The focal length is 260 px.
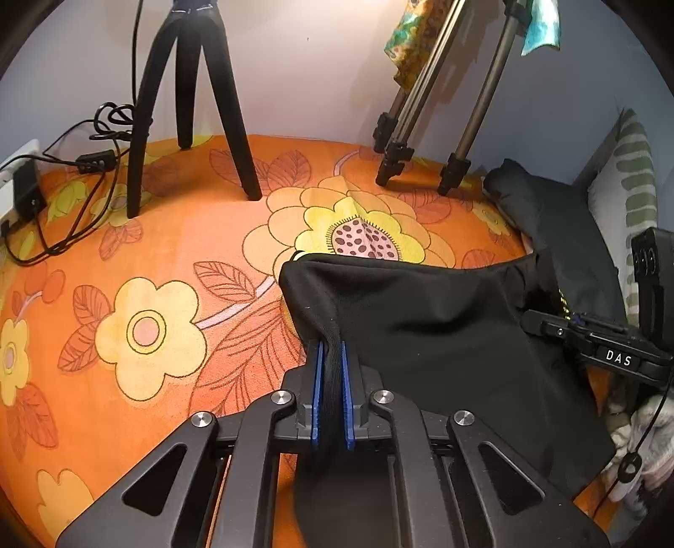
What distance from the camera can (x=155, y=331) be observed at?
118 mm

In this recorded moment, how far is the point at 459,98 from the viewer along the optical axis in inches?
10.11

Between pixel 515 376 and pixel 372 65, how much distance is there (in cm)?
33.2

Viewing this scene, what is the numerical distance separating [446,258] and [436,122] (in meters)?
0.218

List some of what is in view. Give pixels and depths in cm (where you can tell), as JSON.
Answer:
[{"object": "orange floral bedsheet", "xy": [169, 236], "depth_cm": 15.7}, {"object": "power strip", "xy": [6, 201]}, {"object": "black tripod", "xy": [228, 126], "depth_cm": 14.8}, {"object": "metal tripod", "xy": [415, 111], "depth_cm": 18.7}, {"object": "black pants", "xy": [442, 321], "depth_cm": 14.9}, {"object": "striped pillow", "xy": [632, 190]}]

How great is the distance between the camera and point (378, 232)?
20.6 centimetres

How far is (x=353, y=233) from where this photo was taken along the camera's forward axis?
0.197 meters

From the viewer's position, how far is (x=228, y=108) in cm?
13.8

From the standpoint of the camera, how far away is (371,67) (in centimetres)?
21.9

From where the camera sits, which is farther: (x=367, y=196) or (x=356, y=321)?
(x=367, y=196)

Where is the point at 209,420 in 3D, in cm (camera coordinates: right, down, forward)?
(-3.7, 4.3, 6.4)

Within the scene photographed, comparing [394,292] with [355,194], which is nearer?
[394,292]

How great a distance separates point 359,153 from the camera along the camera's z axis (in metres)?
0.288

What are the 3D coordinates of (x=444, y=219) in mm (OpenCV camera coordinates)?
(116, -63, 247)

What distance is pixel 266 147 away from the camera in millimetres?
251

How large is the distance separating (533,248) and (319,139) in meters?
0.287

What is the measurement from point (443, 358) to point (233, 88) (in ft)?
0.736
